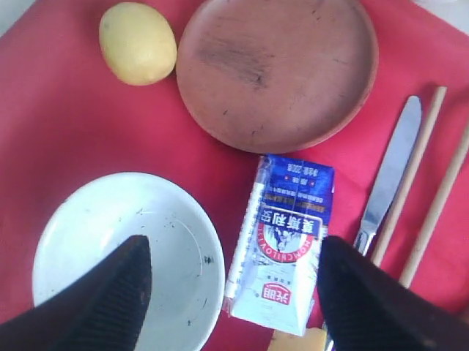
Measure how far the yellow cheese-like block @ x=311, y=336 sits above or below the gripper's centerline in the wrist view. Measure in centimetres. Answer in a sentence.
In the eye-in-hand camera, the up/down gap between the gripper's aim and the yellow cheese-like block @ x=311, y=336 is 11.8 cm down.
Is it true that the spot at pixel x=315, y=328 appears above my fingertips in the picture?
No.
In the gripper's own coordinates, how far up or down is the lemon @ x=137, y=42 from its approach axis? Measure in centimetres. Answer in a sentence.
The up/down offset of the lemon @ x=137, y=42 from the tool axis, in the end effector's frame, is 6.3 cm up.
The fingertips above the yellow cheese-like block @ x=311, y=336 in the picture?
Yes.
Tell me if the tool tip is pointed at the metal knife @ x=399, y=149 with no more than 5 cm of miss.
no
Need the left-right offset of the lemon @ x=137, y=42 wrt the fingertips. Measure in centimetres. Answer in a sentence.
In the left-right direction, the lemon @ x=137, y=42 is displaced from the claw by 6.8 cm to the left.
